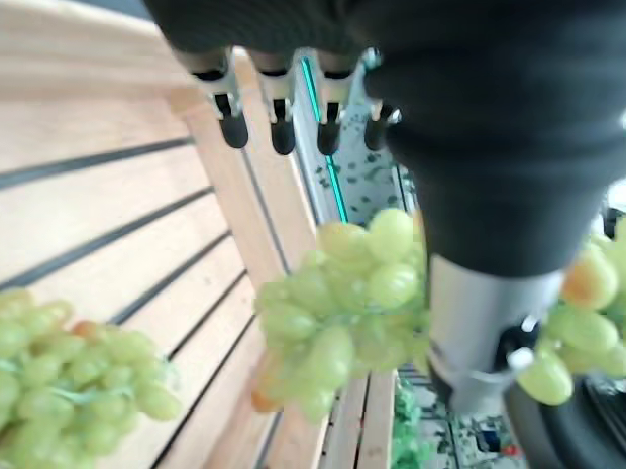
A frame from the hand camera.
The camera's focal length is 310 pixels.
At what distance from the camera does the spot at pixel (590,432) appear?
Estimated at 0.190 m.
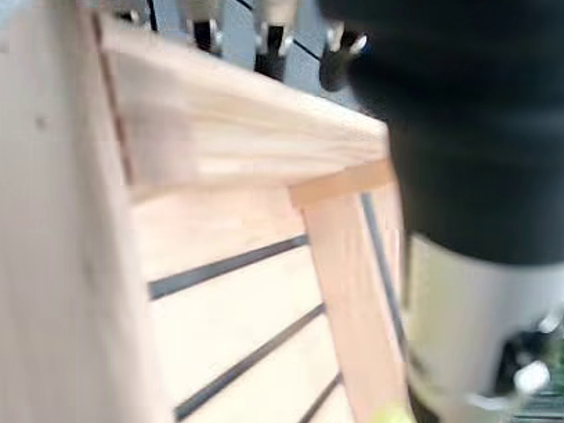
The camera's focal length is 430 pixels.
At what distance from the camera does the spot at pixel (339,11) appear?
Estimated at 0.065 m.
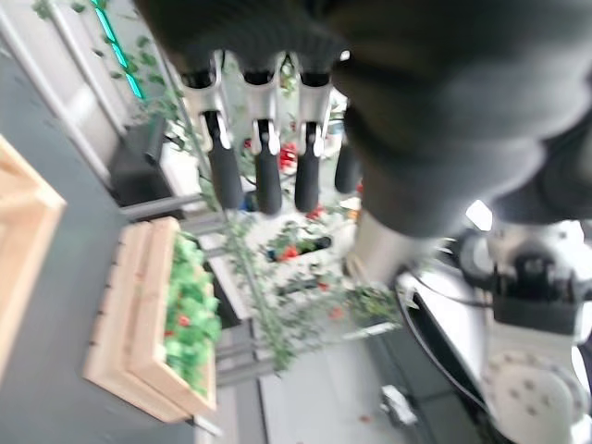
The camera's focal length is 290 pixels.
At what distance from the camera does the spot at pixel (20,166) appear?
Estimated at 0.341 m.
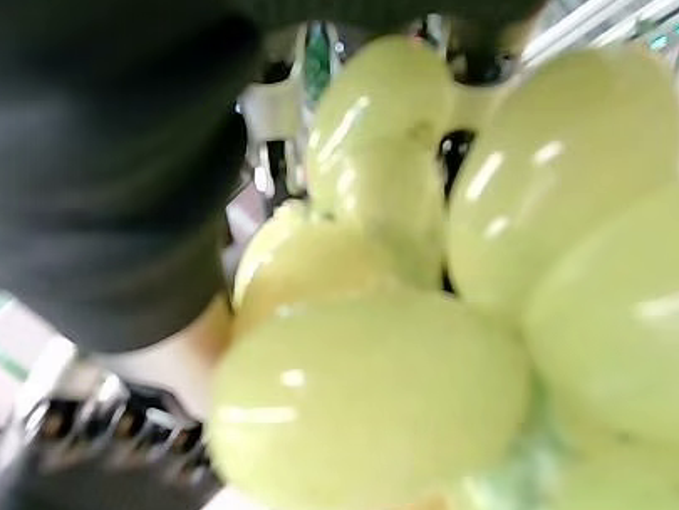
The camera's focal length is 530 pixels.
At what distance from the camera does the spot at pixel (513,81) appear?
Estimated at 0.118 m.
